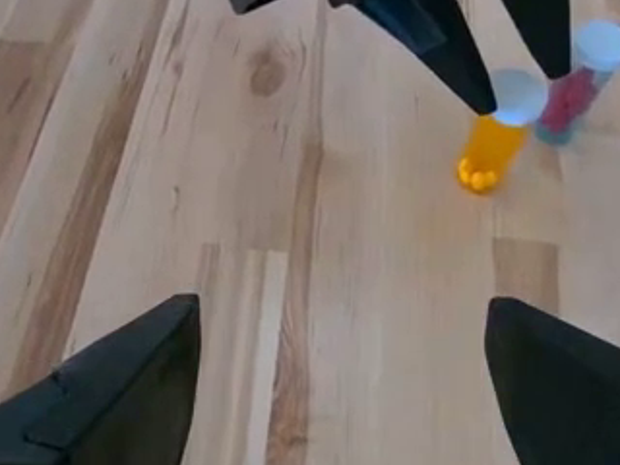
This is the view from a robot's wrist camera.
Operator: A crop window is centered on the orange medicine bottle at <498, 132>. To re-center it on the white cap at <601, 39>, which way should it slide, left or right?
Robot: right
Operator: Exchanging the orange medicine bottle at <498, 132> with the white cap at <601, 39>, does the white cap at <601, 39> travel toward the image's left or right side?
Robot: left
